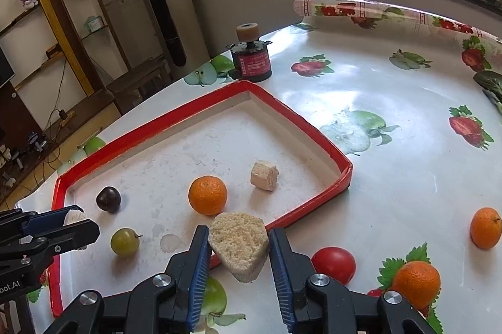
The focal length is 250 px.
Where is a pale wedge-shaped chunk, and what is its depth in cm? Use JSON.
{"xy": [238, 249], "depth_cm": 10.5}
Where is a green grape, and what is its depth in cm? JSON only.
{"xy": [125, 242], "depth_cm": 19.8}
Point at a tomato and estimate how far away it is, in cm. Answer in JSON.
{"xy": [333, 262], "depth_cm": 14.7}
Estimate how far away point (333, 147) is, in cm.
20.9
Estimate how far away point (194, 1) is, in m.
1.753
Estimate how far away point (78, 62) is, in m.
1.524
